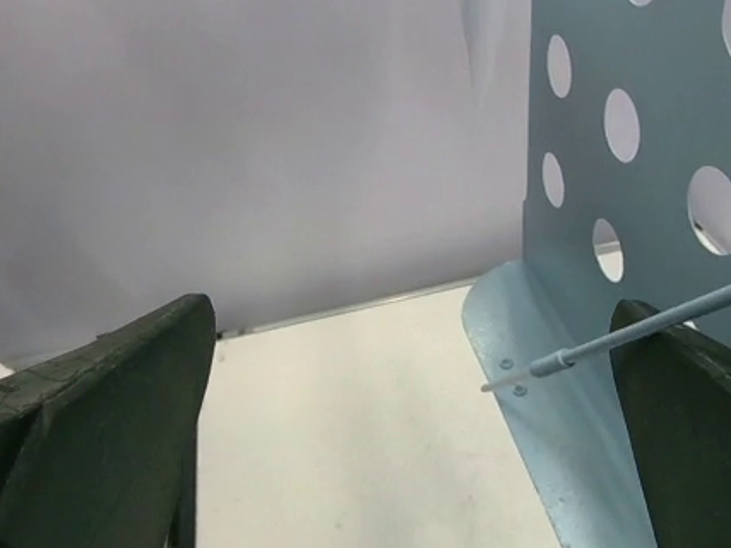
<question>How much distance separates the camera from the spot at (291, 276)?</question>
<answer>Somewhere near 908 mm.</answer>
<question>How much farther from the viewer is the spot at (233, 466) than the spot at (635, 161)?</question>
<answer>Just about 562 mm.</answer>
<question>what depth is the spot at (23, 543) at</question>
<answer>The depth is 83 mm.</answer>
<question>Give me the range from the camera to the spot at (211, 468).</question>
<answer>The depth is 745 mm.</answer>
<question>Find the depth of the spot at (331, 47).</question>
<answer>I'd estimate 708 mm.</answer>
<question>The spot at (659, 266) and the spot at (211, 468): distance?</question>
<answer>Approximately 651 mm.</answer>
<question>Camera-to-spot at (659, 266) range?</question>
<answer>That's 177 mm.</answer>
